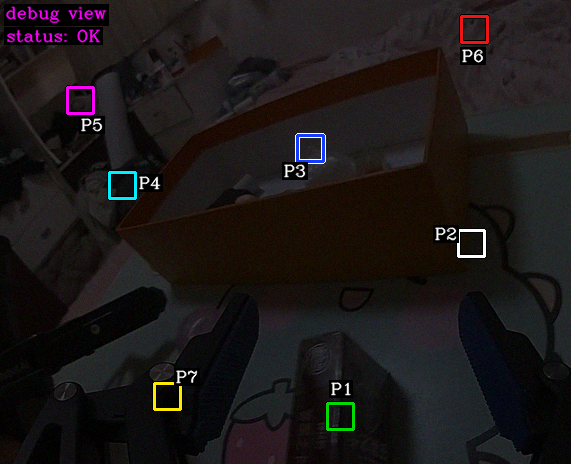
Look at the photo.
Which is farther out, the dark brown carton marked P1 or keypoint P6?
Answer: Farther: keypoint P6
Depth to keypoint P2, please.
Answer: The depth is 16.4 cm.
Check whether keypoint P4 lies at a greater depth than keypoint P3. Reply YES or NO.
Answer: YES
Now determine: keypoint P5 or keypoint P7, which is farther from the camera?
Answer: That would be keypoint P5.
